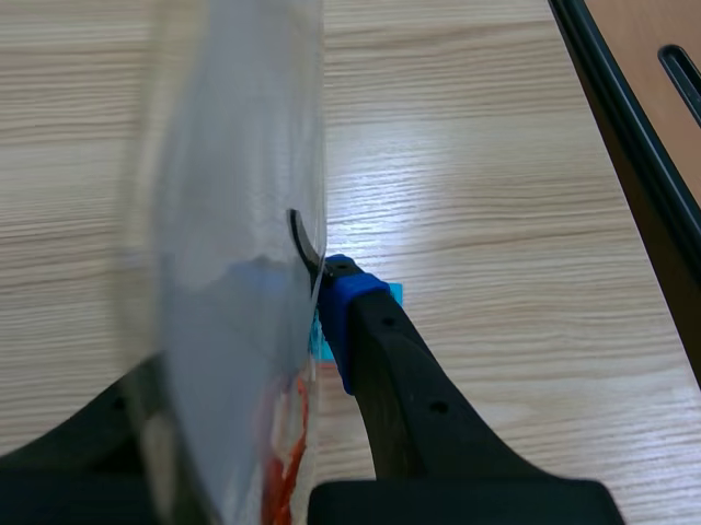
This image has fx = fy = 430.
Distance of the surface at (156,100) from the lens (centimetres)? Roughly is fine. 26
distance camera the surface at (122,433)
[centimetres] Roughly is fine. 6
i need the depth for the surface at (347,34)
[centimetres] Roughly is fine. 29
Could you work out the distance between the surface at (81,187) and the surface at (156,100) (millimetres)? 69
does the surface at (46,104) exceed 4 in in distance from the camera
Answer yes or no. yes
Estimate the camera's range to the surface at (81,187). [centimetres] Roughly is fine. 23
